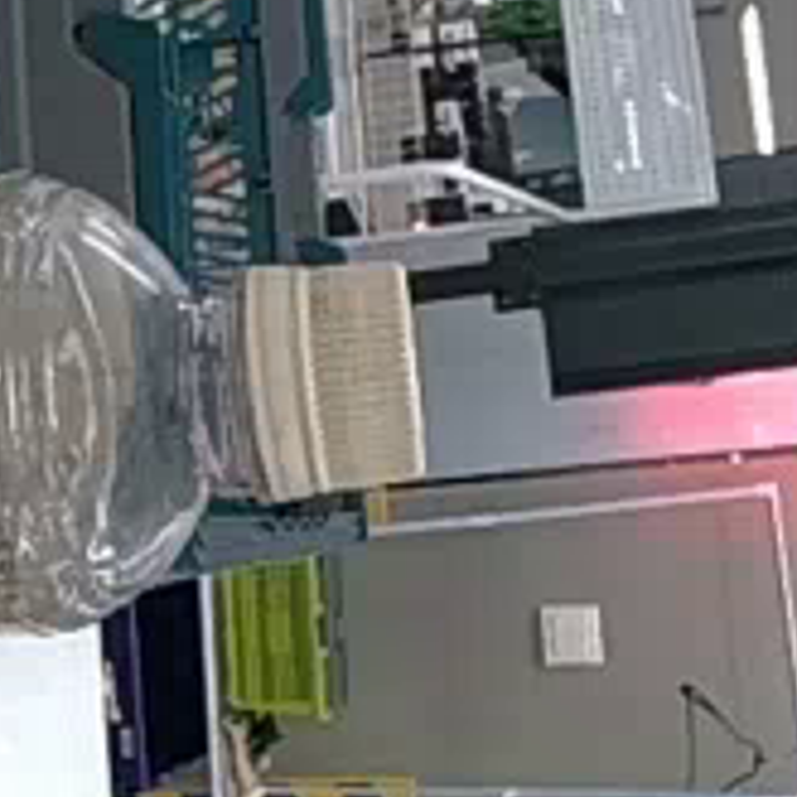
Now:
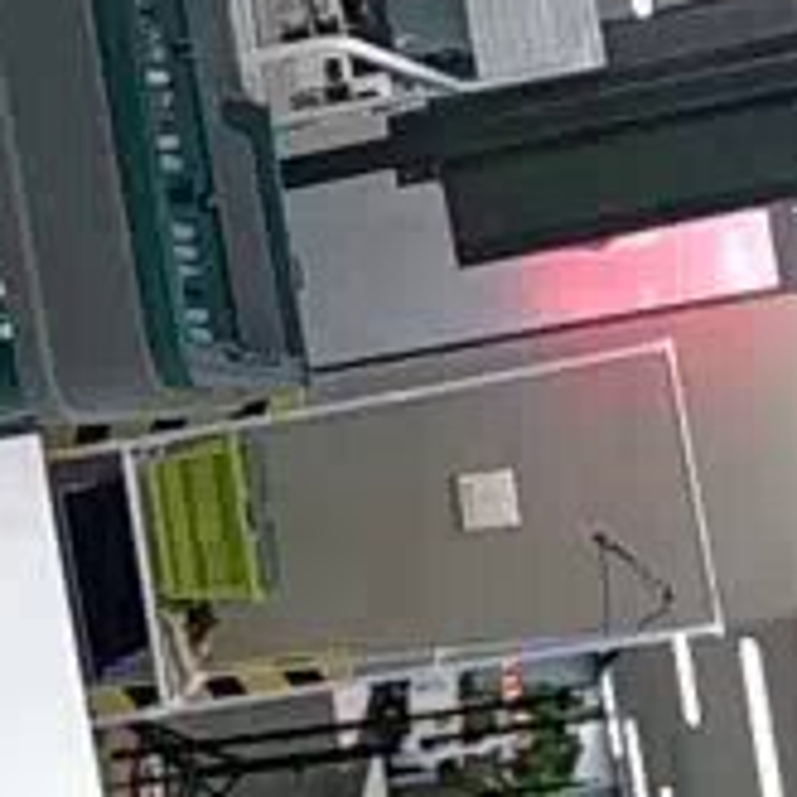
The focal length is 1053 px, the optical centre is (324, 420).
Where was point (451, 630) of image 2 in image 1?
[525, 771]
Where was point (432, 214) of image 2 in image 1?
[529, 342]
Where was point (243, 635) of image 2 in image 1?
[305, 752]
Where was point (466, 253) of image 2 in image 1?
[562, 383]
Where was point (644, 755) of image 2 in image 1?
out of view
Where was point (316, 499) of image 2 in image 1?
[392, 618]
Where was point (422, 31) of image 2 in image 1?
[541, 148]
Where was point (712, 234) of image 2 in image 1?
out of view
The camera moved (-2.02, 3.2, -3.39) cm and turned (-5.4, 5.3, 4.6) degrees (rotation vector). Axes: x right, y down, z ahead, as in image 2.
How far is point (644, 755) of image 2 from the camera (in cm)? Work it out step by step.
Match in image 1: out of view, so can't triangulate
Depth ≈ 687.1 cm
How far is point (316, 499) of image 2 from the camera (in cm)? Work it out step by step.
Match in image 1: (392, 618)
Lens distortion: small
Without the rotation = (392, 618) rotated by (5.4, -5.3, -4.6) degrees = (306, 514)
Disparity in y = 514 - 499 = 15 px
Pixels from centre = 514 - 420 = 94 px
Depth = (focal length × move down - pixels from centre × move ahead) / disparity = (1053 × 3.2 - 94 × (-3.39)) / 15 = (3369.6 - (-318.66)) / 15 = 3688.26 / 15 = 245.9 cm
